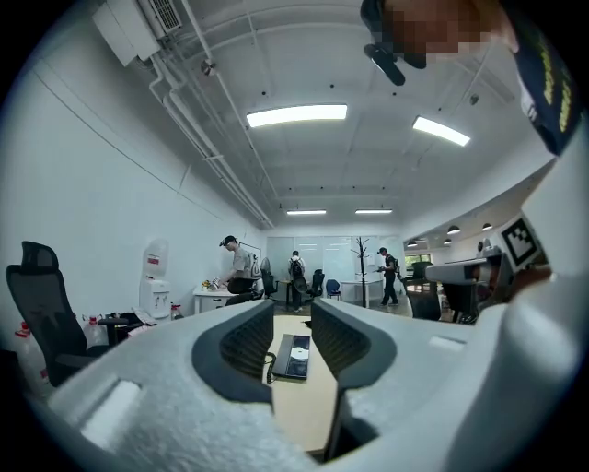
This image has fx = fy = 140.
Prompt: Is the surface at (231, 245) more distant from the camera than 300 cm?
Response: no

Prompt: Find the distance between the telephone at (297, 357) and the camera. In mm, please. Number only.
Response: 402

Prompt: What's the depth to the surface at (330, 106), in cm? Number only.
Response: 121.9

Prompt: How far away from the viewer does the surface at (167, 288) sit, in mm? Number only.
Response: 1314

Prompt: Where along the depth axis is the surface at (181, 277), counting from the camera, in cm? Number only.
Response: 179.2

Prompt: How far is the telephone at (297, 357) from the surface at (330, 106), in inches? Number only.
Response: 81.8

